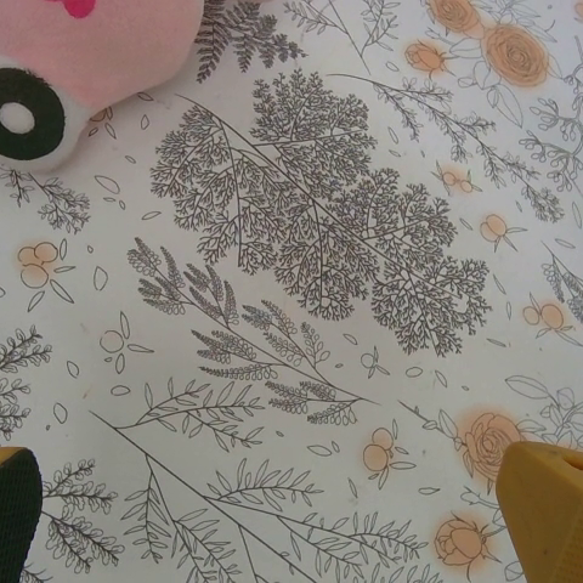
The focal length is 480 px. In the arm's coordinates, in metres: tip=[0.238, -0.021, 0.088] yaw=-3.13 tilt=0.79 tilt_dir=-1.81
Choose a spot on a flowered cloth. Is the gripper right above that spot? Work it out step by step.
Flowered cloth: pixel (298, 242)
Spot straight below the gripper: (212, 461)
Gap right in the image ≈ 0.034 m
Gap up in the image ≈ 0.085 m
Image right, in the arm's axes = (cos(yaw), sin(yaw)) = (cos(-3.13), sin(-3.13)) = (-1.000, -0.012)
Image up, in the arm's axes = (-sin(yaw), cos(yaw)) = (0.012, -1.000)
Move = gap right * image right + gap up * image up = 0.034 * (-1.000, -0.012) + 0.085 * (0.012, -1.000) = (-0.033, -0.085) m
Target = tip + move = (0.238, -0.021) + (-0.033, -0.085) = (0.205, -0.106) m
Length of the move = sqrt((-0.033)^2 + (-0.085)^2) = 0.091 m
Lined up (within 0.02 m)? 0.091 >= 0.02, so no
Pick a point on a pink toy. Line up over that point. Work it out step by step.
Pink toy: pixel (56, 49)
Spot straight below the gripper: (212, 461)
Gap right in the image ≈ -0.057 m
Gap up in the image ≈ 0.120 m
Image right, in the arm's axes = (cos(yaw), sin(yaw)) = (cos(-3.13), sin(-3.13)) = (-1.000, -0.012)
Image up, in the arm's axes = (-sin(yaw), cos(yaw)) = (0.012, -1.000)
Move = gap right * image right + gap up * image up = -0.057 * (-1.000, -0.012) + 0.120 * (0.012, -1.000) = (0.058, -0.119) m
Target = tip + move = (0.238, -0.021) + (0.058, -0.119) = (0.296, -0.140) m
Length of the move = sqrt(0.058^2 + (-0.119)^2) = 0.132 m
Already lined up (within 0.02 m)? 0.132 >= 0.02, so no
